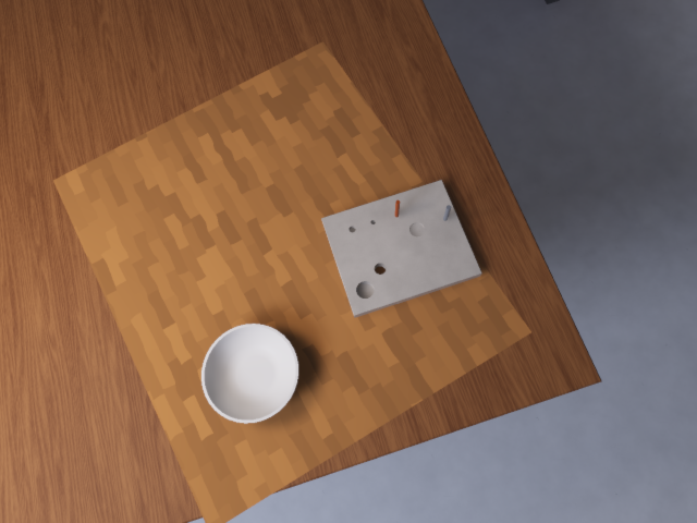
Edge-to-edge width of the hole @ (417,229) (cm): 1.9 cm
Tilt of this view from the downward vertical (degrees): 19 deg
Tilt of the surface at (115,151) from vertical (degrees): 89 deg
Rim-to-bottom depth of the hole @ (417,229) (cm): 0.3 cm
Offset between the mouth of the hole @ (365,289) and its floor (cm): 1.1 cm
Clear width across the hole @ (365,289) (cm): 2.2 cm
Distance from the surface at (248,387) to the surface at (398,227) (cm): 26.3 cm
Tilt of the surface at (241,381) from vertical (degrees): 90 deg
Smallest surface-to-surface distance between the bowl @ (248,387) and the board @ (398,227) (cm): 8.2 cm
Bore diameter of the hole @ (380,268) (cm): 1.5 cm
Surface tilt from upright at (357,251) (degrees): 90 deg
